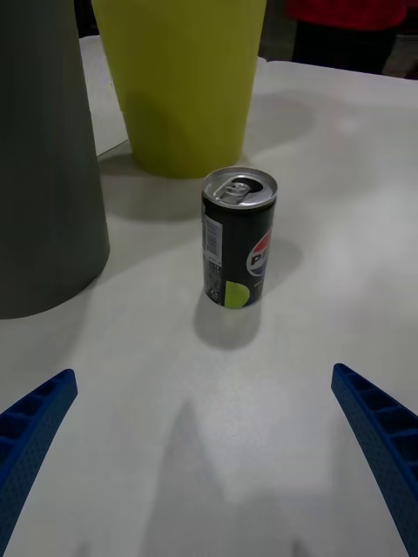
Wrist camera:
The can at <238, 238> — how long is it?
11.2 cm
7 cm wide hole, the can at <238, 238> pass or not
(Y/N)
Y
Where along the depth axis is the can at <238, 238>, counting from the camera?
23.3 cm
